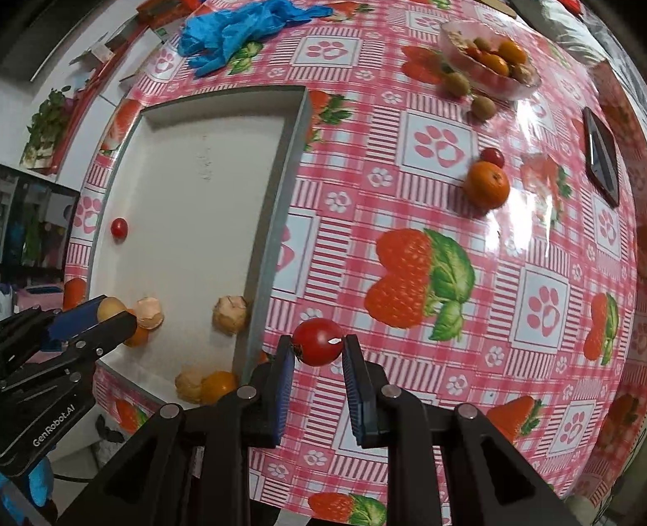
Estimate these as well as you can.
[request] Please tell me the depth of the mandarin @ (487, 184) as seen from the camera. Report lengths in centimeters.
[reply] Its depth is about 16.0 cm.
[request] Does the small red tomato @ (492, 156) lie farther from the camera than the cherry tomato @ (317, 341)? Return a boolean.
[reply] true
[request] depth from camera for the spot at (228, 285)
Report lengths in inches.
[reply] Close to 8.0 in.
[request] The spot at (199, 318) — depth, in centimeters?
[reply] It's about 20.3 cm away.
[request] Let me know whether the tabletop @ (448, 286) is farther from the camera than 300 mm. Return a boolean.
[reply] false
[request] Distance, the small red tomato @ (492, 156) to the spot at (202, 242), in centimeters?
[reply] About 26.7 cm.
